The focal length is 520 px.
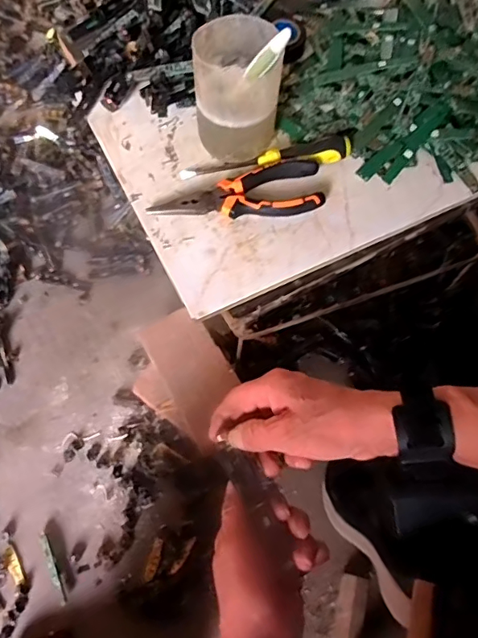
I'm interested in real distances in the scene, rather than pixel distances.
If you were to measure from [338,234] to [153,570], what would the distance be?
0.551m

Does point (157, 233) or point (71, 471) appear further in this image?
point (71, 471)

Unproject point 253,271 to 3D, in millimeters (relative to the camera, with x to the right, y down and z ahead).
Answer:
(12, -41, 454)

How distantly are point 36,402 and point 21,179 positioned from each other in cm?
44.1

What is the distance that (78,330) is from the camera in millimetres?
903

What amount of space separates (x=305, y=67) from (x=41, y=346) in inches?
24.09

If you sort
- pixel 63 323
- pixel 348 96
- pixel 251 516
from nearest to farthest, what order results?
1. pixel 251 516
2. pixel 348 96
3. pixel 63 323

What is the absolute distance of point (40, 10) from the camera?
1169mm

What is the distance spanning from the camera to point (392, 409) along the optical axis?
353 millimetres

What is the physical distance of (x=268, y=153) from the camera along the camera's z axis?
492 mm

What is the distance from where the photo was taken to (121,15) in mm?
565

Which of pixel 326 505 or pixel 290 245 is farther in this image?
pixel 326 505

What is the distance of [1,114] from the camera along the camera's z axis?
1.058 m

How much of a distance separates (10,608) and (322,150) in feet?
2.367

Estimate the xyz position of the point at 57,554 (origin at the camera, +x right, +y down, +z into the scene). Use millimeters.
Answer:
(-266, 345, 739)

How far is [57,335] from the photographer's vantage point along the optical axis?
0.894 m

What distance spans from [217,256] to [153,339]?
14.55 inches

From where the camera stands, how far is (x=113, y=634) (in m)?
0.706

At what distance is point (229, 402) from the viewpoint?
41.6 centimetres

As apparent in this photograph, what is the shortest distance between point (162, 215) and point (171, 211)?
0.034 feet

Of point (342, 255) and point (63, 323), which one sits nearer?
point (342, 255)

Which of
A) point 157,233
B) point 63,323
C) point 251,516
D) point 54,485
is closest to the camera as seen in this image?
point 251,516

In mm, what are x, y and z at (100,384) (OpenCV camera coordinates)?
(-233, 110, 859)
